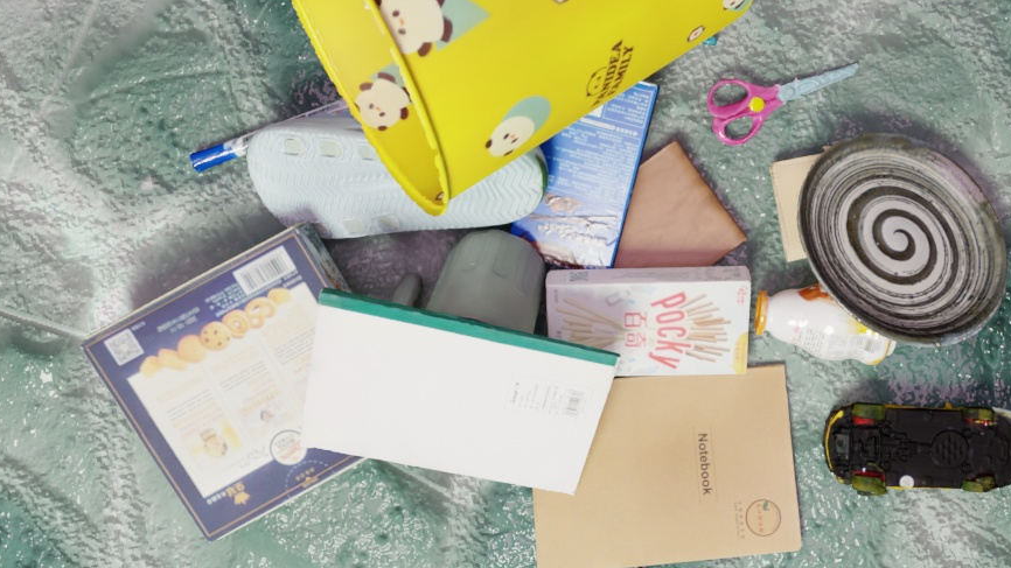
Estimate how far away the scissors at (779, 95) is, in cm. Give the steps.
Opposite edges: (708, 89), (855, 72)
Physical size parallel to the image plane ≈ 12.1 cm
Size in pixels = √((855 − 708)² + (89 − 72)²) = 148 px
Focal length ≈ 1070 px
Depth = focal length × physical size / size in pixels = 1070 × 12.1 / 148 = 87.5 cm
